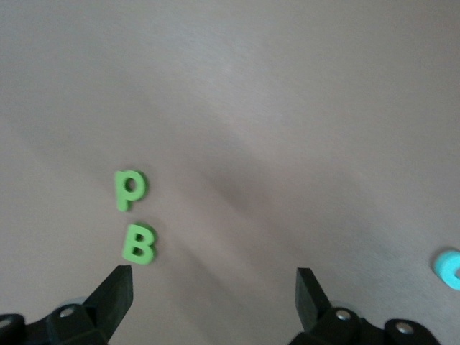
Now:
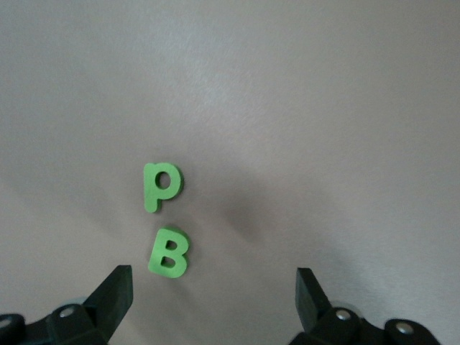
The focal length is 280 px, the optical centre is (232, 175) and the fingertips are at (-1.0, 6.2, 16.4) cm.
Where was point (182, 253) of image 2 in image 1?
[149, 244]
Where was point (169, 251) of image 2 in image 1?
[139, 243]
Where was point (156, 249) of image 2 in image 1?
[128, 241]
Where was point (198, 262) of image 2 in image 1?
[163, 251]
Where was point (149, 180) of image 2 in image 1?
[119, 185]
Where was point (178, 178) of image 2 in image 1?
[143, 183]
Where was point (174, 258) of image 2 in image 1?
[142, 248]
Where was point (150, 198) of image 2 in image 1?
[121, 199]
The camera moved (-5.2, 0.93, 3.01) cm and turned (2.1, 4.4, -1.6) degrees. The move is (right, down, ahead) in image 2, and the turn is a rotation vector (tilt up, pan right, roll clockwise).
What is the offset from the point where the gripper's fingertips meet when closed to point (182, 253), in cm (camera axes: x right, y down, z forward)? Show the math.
Same point in image 1: (149, 244)
Lens distortion: small
With the camera's turn undone = (149, 244) rotated by (-2.1, -4.4, 1.6) degrees = (122, 254)
Parallax in x = 122 − 182 = -60 px
Pixels from centre = 122 − 232 = -110 px
Depth = (focal length × move right − pixels from centre × move ahead) ÷ parallax = (280 × (-5.2) − (-110) × 3.01) ÷ (-60) = (-1456 − (-331.1)) ÷ (-60) = -1124.9 ÷ (-60) = 18.7 cm
Right of the camera = (x − centre x) × depth ÷ focal length = (182 − 232) × 18.7 ÷ 280 = -3.3 cm
Down from the camera = (y − centre y) × depth ÷ focal length = (253 − 175) × 18.7 ÷ 280 = 5.2 cm
From the fingertips = (right, down, depth) − fingertips = (-3.3, 5.2, 18.7) − (-1.0, 6.2, 16.4) = (-2.3, -1.0, 2.3) cm
Would the fingertips close on that exact spot? no
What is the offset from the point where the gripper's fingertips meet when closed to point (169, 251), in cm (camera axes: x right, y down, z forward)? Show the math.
Same point in image 1: (139, 243)
Lens distortion: small
With the camera's turn undone = (139, 243) rotated by (-2.1, -4.4, 1.6) degrees = (111, 253)
Parallax in x = 111 − 169 = -58 px
Pixels from centre = 111 − 232 = -121 px
Depth = (focal length × move right − pixels from centre × move ahead) ÷ parallax = (280 × (-5.2) − (-121) × 3.01) ÷ (-58) = (-1456 − (-364.21)) ÷ (-58) = -1091.79 ÷ (-58) = 18.8 cm
Right of the camera = (x − centre x) × depth ÷ focal length = (169 − 232) × 18.8 ÷ 280 = -4.2 cm
Down from the camera = (y − centre y) × depth ÷ focal length = (251 − 175) × 18.8 ÷ 280 = 5.1 cm
From the fingertips = (right, down, depth) − fingertips = (-4.2, 5.1, 18.8) − (-1.0, 6.2, 16.4) = (-3.2, -1.1, 2.4) cm
Would the fingertips close on that exact spot? no
